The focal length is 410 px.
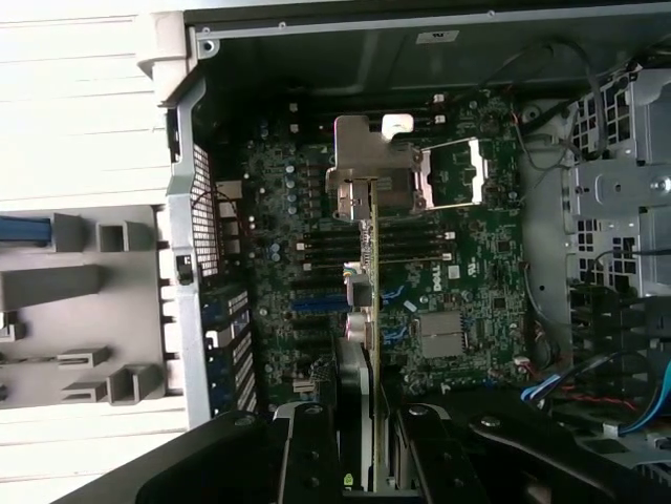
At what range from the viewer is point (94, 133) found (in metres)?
0.432

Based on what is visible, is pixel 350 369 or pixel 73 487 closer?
pixel 350 369

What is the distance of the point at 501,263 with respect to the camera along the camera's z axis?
1.400 feet

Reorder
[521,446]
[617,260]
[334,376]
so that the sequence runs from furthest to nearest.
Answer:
[617,260] → [334,376] → [521,446]

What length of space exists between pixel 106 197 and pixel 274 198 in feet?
0.594

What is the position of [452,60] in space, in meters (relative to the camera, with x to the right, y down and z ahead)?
(0.102, -0.170, 0.354)

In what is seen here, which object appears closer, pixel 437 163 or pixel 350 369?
pixel 350 369

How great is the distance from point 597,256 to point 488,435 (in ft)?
1.268

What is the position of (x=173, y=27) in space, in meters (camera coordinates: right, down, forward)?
(-0.104, -0.149, 0.265)

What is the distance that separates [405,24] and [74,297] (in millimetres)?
378

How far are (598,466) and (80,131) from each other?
506 mm

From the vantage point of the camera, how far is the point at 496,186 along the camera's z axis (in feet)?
1.360

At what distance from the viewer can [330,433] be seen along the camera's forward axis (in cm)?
9.4

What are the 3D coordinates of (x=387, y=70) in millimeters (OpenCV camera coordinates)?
(48, -167, 369)

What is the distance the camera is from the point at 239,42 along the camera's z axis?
0.912ft

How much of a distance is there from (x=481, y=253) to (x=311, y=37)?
0.266m

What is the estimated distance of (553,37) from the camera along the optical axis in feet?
1.049

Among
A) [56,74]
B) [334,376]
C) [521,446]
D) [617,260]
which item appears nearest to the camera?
[521,446]

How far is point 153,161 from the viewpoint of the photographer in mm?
433

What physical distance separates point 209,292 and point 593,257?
1.219 feet

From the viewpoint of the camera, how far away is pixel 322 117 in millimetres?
415

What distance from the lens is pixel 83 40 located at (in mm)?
426

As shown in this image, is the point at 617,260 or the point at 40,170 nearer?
the point at 617,260
